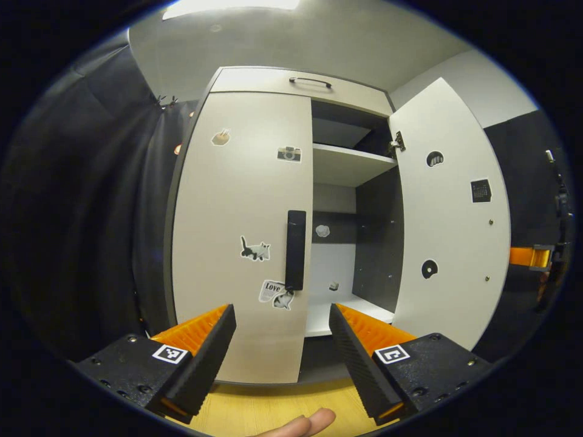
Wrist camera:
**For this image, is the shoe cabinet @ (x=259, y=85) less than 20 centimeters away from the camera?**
No.

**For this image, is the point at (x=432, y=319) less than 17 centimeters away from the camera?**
No.

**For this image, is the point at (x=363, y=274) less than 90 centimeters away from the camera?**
Yes.

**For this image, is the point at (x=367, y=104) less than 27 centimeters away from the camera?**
No.

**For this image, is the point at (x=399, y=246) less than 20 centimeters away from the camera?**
No.

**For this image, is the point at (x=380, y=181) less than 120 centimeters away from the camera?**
Yes.

